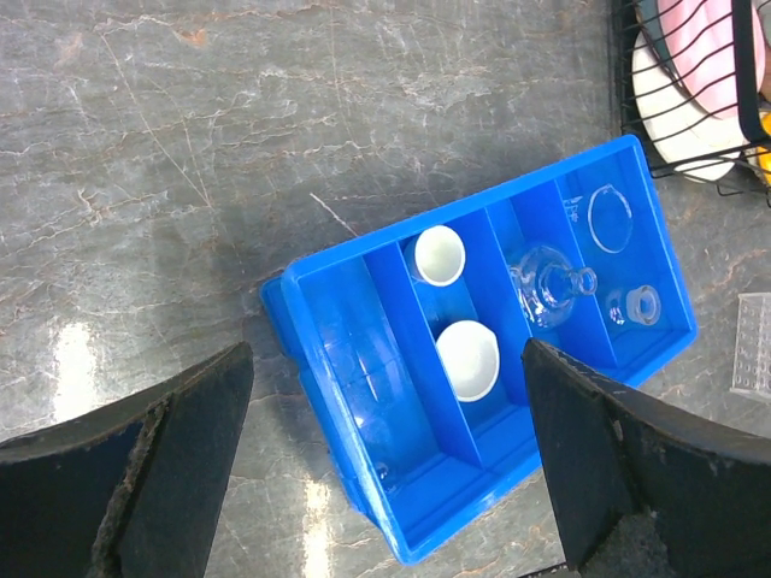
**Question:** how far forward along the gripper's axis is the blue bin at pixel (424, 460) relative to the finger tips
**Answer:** 2.2 inches forward.

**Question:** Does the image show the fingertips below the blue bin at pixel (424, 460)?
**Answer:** No.

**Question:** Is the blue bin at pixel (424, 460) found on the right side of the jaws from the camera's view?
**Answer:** yes

